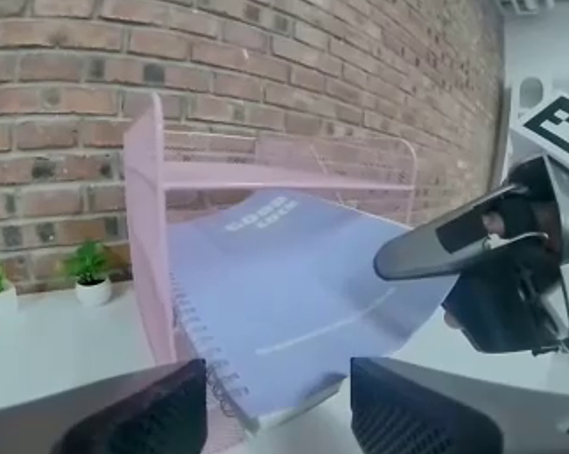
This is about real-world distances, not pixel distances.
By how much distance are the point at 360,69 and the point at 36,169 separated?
83.8 cm

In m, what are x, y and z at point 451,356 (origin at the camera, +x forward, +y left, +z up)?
(0.346, -0.259, -0.198)

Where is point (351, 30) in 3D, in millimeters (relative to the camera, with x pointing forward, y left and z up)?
(664, -196, 572)

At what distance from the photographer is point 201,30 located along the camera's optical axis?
0.446 m

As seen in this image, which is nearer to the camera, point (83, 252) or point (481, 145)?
point (83, 252)

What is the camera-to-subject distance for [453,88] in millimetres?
1138

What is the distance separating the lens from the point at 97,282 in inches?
15.06

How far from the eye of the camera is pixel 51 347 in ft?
0.876

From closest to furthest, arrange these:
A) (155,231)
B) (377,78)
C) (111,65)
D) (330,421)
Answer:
(155,231)
(330,421)
(111,65)
(377,78)

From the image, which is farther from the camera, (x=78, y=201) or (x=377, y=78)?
(x=377, y=78)

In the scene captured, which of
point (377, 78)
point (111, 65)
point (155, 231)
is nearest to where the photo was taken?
point (155, 231)

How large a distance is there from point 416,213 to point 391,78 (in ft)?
1.999

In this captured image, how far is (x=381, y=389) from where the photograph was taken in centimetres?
6.8

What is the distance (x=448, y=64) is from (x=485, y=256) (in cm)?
139.9

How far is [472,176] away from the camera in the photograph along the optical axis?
5.180 ft

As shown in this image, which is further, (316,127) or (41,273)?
(316,127)

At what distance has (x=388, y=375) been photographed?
0.068m

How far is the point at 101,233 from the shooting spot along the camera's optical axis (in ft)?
1.435

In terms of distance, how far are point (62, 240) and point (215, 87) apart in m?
0.419

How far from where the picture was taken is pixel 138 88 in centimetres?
41.4

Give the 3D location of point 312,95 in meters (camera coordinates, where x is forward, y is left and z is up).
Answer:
(0.646, -0.074, 0.339)

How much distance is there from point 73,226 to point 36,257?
0.304 ft

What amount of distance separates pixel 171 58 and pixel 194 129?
0.144 m
